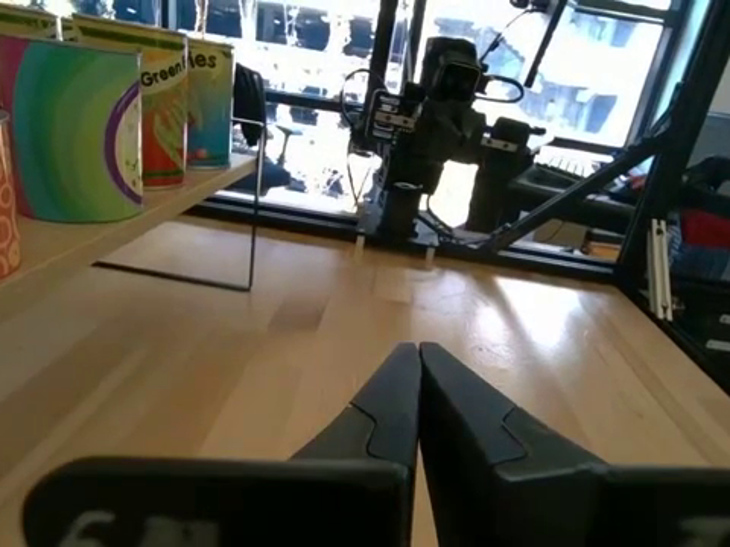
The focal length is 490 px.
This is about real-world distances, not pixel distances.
measured distance the spot at (x=52, y=341) to the spot at (x=630, y=429): 493 millimeters
sensor-to-spot at (x=505, y=131) distance: 587 millimeters
the spot at (x=630, y=429) depth: 416 millimeters
